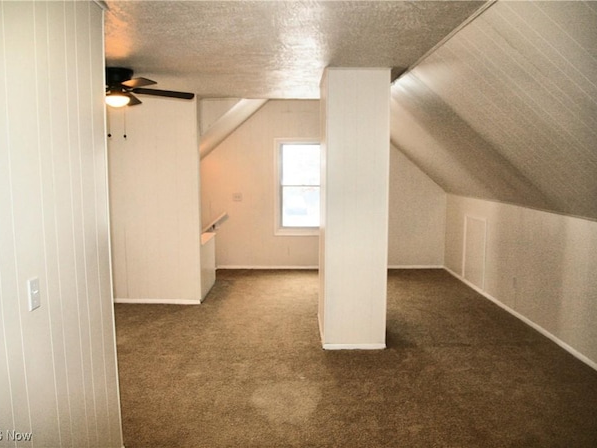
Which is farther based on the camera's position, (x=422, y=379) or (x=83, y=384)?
(x=422, y=379)

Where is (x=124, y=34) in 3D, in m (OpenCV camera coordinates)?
(-1.09, -1.19, 2.66)

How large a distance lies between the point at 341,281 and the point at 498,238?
223 cm

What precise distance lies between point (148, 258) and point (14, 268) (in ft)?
12.0

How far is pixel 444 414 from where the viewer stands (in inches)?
105

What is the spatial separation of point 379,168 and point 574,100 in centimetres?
155

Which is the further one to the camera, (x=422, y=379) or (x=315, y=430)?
(x=422, y=379)

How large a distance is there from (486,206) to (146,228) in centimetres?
405

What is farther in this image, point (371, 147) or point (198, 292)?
point (198, 292)

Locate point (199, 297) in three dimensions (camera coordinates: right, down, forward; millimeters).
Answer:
(-1163, 863, 4989)

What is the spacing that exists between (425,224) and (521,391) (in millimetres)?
4090

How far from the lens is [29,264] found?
4.84 ft

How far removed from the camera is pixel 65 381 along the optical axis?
5.62ft

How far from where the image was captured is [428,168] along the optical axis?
20.4 feet

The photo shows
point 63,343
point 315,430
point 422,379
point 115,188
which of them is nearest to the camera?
point 63,343

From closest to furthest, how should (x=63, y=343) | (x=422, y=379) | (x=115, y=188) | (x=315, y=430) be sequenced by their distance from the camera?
(x=63, y=343)
(x=315, y=430)
(x=422, y=379)
(x=115, y=188)

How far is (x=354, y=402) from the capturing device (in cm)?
281

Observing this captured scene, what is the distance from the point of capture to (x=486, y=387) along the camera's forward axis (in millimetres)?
2994

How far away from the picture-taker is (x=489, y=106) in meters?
3.04

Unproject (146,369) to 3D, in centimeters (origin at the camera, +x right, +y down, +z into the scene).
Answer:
(-117, 112, 327)

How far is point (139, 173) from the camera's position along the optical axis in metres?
4.86

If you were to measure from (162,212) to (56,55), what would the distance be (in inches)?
132

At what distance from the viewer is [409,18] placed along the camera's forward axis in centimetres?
239
